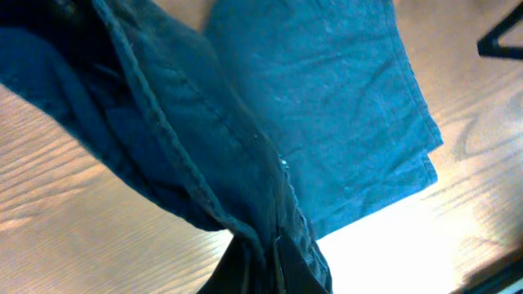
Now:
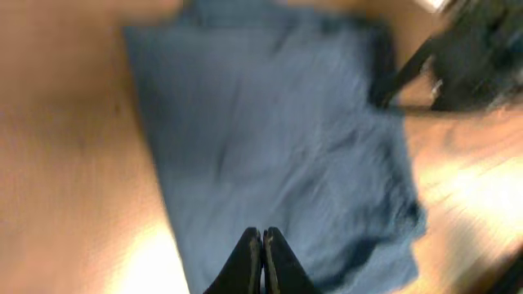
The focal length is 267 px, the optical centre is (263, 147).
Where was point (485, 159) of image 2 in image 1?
out of view
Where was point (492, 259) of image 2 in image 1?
out of view
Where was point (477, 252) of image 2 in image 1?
out of view
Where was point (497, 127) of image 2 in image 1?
out of view
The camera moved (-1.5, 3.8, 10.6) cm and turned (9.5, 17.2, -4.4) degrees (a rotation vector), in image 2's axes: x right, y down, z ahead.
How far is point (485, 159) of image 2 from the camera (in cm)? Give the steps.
Match in image 1: out of view, so can't triangulate
Depth ≈ 35.6 cm
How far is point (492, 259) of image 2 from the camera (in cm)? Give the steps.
Match in image 1: out of view, so can't triangulate
Depth ≈ 34.4 cm
